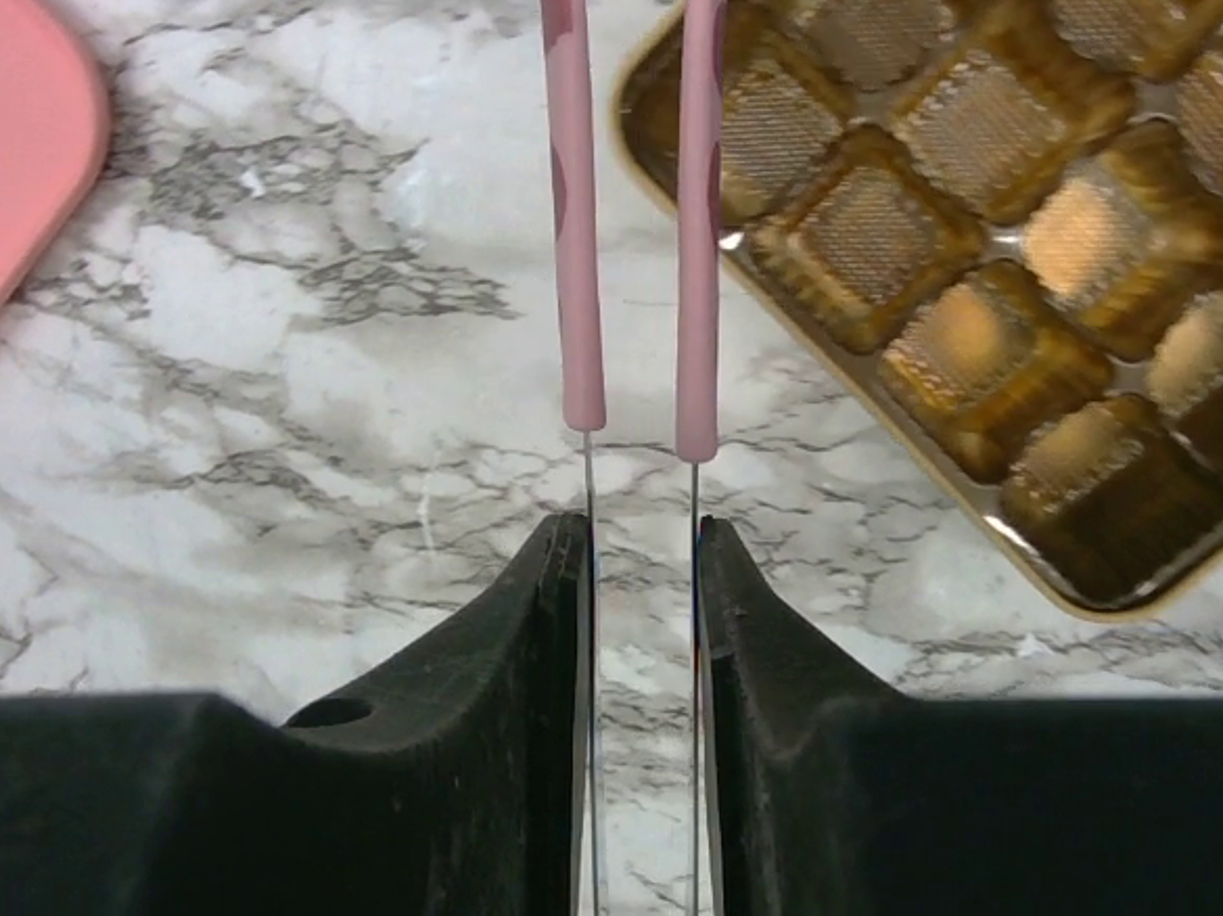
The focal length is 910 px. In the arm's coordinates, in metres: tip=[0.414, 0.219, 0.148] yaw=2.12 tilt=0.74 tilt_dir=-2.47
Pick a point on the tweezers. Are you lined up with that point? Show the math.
Tweezers: pixel (578, 247)
Where the gripper would land if it went straight down: (713, 422)
Offset right in the picture ≈ -0.008 m
Offset up in the picture ≈ 0.046 m
Picture right, in the arm's axes = (cos(yaw), sin(yaw)) = (cos(2.12), sin(2.12)) = (-0.522, 0.853)
Picture up, in the arm's axes = (-sin(yaw), cos(yaw)) = (-0.853, -0.522)
Move = offset right × picture right + offset up × picture up = -0.008 × (-0.522, 0.853) + 0.046 × (-0.853, -0.522) = (-0.035, -0.031) m
Target = tip + move = (0.414, 0.219) + (-0.035, -0.031) = (0.379, 0.188) m
Length of the move = √((-0.035)² + (-0.031)²) = 0.047 m
Lined up (within 0.02 m)? 0.047 ≥ 0.02, so no
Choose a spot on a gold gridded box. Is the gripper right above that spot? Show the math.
Gold gridded box: pixel (1125, 237)
Where the gripper would land if it went straight down: (713, 422)
Offset right in the picture ≈ 0.113 m
Offset up in the picture ≈ 0.053 m
Picture right, in the arm's axes = (cos(yaw), sin(yaw)) = (cos(2.12), sin(2.12)) = (-0.522, 0.853)
Picture up, in the arm's axes = (-sin(yaw), cos(yaw)) = (-0.853, -0.522)
Move = offset right × picture right + offset up × picture up = 0.113 × (-0.522, 0.853) + 0.053 × (-0.853, -0.522) = (-0.104, 0.069) m
Target = tip + move = (0.414, 0.219) + (-0.104, 0.069) = (0.310, 0.288) m
Length of the move = √((-0.104)² + 0.069²) = 0.125 m
Lined up (within 0.02 m)? 0.125 ≥ 0.02, so no
